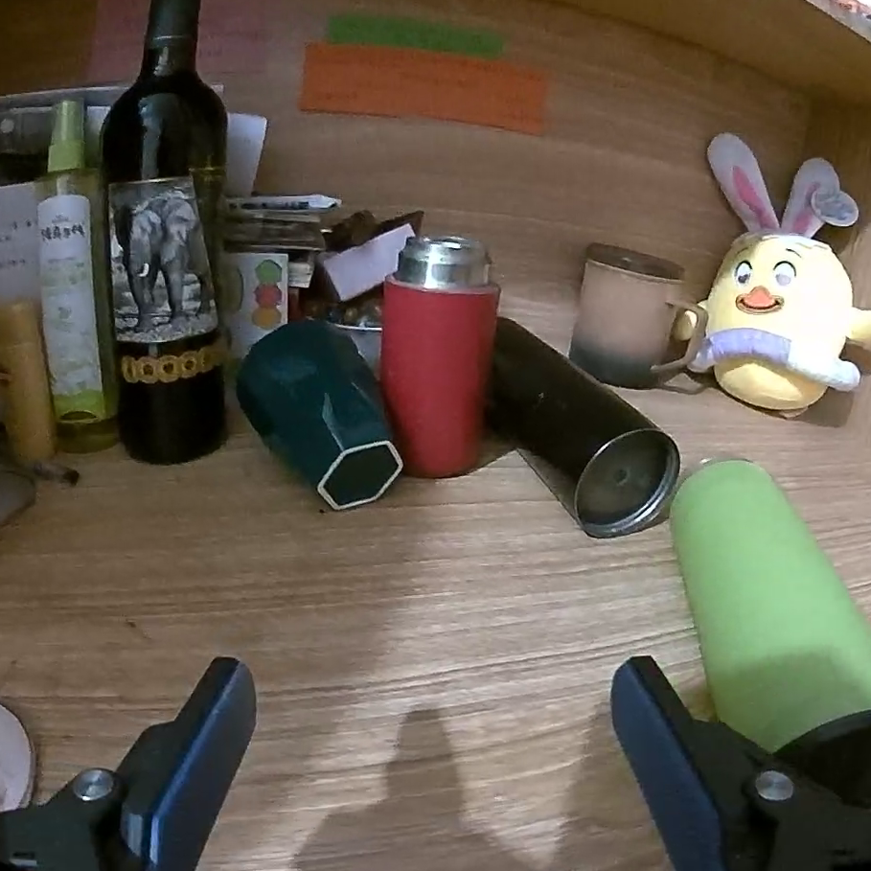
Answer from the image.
[request] Which direction, right or left, gets the yellow chick plush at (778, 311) over to the green cup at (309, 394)?
[reply] Left.
[request] Horizontal direction for moving the black tumbler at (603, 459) to the yellow chick plush? (left/right)
[reply] Right.
[request] In terms of width, is the green cup larger than 0.039 m?
[reply] Yes.
